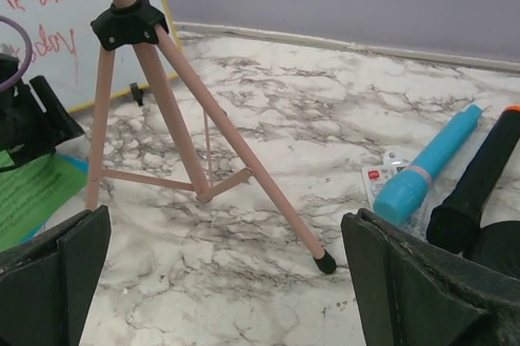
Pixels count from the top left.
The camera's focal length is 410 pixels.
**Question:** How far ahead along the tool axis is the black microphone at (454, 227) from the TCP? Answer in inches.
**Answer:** The black microphone at (454, 227) is 5.5 in ahead.

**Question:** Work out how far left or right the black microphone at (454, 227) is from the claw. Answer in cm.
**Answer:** It's 22.3 cm right.

